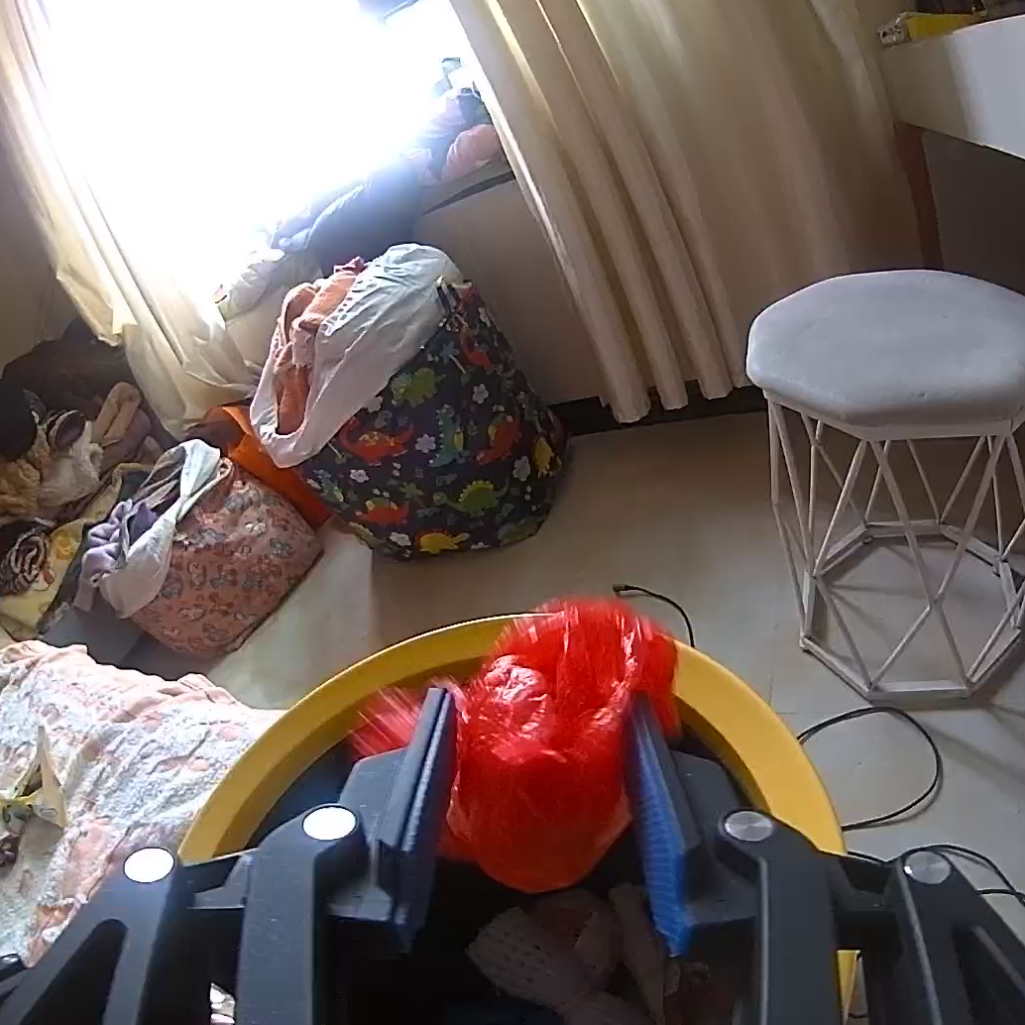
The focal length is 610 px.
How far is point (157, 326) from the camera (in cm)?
140.3
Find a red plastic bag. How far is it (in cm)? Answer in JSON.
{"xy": [539, 808], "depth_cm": 10.6}
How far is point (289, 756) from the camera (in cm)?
26.3
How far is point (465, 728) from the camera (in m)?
0.117
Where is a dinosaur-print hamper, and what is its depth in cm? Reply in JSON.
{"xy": [451, 459], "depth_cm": 111.7}
